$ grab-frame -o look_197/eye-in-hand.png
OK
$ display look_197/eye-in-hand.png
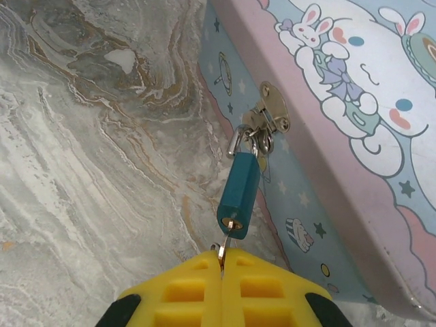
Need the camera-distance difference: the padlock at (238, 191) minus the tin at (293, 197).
-0.025 metres
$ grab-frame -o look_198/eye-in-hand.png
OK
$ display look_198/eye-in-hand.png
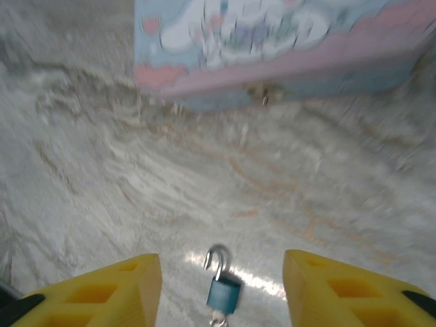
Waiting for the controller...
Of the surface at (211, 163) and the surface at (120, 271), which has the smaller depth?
The surface at (120, 271)
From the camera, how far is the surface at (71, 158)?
0.337 metres
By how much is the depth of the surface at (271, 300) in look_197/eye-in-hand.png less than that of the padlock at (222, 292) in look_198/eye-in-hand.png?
0.160 metres
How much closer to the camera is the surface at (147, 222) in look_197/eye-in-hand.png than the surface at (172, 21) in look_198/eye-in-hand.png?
0.032 metres
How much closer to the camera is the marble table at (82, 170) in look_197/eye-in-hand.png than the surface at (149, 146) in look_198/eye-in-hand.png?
0.133 metres
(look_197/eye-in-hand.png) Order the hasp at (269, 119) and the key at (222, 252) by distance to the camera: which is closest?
The key
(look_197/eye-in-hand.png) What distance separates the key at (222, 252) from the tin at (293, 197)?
0.046 metres
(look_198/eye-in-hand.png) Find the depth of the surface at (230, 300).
0.219 metres
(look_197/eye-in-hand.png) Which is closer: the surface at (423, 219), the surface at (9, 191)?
The surface at (423, 219)
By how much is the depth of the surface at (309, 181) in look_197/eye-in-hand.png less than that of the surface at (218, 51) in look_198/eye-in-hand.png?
0.056 metres
